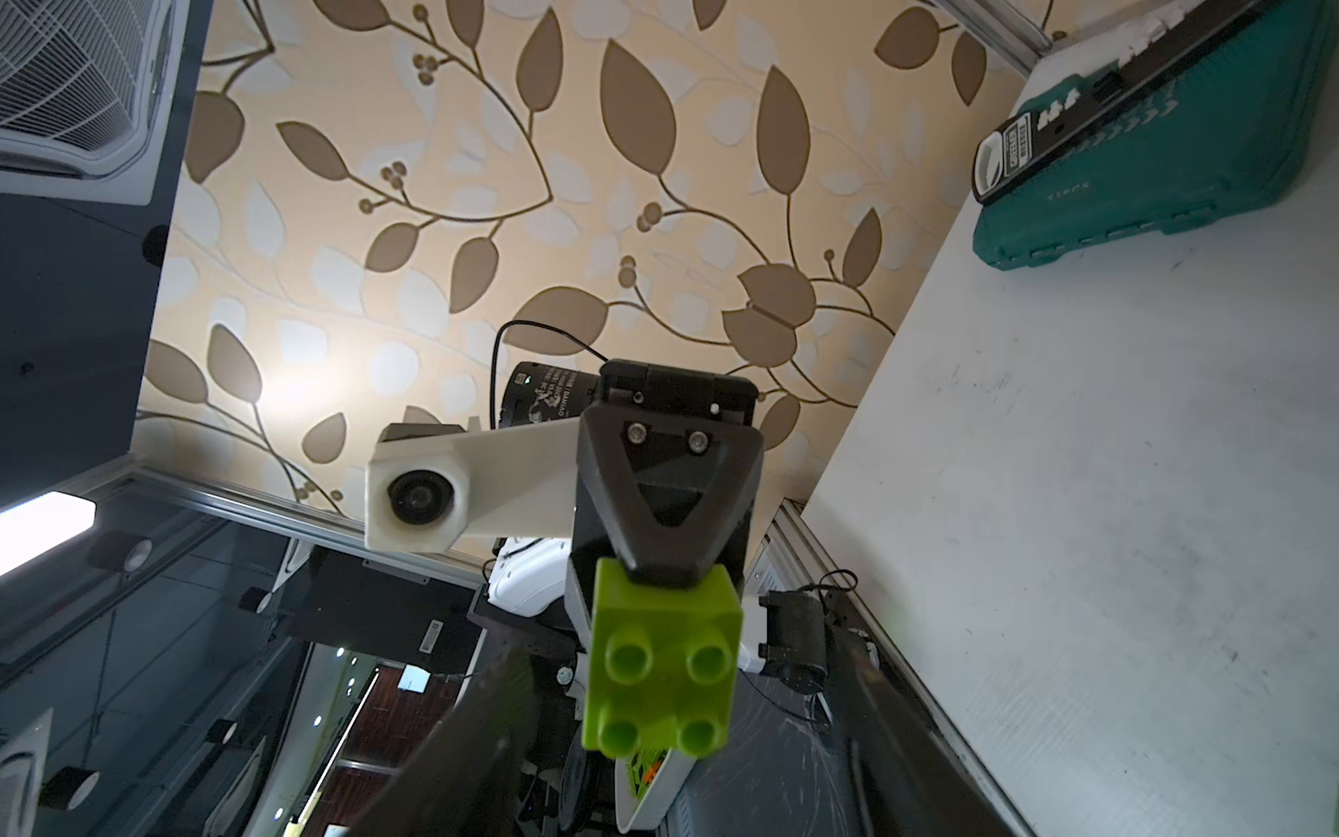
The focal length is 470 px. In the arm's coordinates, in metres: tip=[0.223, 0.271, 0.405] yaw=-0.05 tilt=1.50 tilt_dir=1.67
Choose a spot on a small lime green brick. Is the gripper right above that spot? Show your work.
Small lime green brick: pixel (662, 632)
Where the gripper would land: right of the picture
Gap right in the picture ≈ -0.005 m
Gap up in the picture ≈ 0.011 m
Picture right, in the arm's axes = (cos(yaw), sin(yaw)) = (cos(-0.05), sin(-0.05)) = (0.999, -0.050)
Picture up, in the arm's axes = (-sin(yaw), cos(yaw)) = (0.050, 0.999)
Move = gap right × picture right + gap up × picture up = -0.005 × (0.999, -0.050) + 0.011 × (0.050, 0.999) = (-0.004, 0.011) m
New position = tip + move = (0.223, 0.271) + (-0.004, 0.011) = (0.219, 0.282) m
Length of the move = √((-0.004)² + 0.011²) = 0.012 m
Lined up (within 0.02 m)? 0.012 < 0.02, so yes
